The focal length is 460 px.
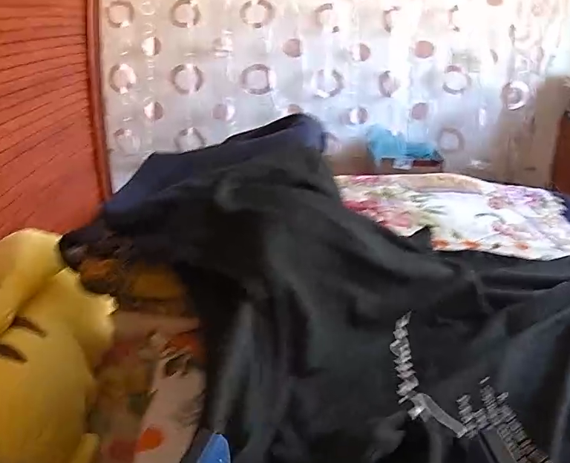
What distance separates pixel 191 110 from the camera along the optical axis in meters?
2.051

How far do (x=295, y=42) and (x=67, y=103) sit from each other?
1213mm

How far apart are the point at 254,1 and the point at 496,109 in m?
1.223

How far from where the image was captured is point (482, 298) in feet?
1.179

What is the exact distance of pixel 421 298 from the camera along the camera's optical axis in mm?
351

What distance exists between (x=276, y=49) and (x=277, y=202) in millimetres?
1798

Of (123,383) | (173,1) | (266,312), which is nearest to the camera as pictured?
(266,312)

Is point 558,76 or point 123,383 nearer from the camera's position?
point 123,383

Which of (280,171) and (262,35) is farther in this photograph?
(262,35)

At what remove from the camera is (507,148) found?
2.096 m

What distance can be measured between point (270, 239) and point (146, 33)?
193.1 cm

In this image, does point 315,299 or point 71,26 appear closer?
point 315,299

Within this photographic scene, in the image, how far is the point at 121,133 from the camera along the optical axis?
2.080m

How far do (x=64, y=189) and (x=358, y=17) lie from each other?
4.815 ft

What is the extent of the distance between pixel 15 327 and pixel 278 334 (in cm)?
37.3

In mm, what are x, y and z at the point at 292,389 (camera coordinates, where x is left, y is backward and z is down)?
(-3, -272, 97)

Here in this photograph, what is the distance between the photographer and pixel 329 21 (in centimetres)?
189.1

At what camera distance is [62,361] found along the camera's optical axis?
0.491m

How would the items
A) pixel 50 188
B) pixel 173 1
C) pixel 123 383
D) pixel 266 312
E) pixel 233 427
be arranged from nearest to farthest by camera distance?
pixel 233 427 → pixel 266 312 → pixel 123 383 → pixel 50 188 → pixel 173 1

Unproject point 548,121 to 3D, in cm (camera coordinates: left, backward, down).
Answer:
(-129.6, -202.7, -62.4)

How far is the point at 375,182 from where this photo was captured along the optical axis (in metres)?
1.445

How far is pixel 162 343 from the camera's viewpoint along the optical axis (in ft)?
1.123

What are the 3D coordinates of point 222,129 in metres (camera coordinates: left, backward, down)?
(0.294, -2.091, -0.477)
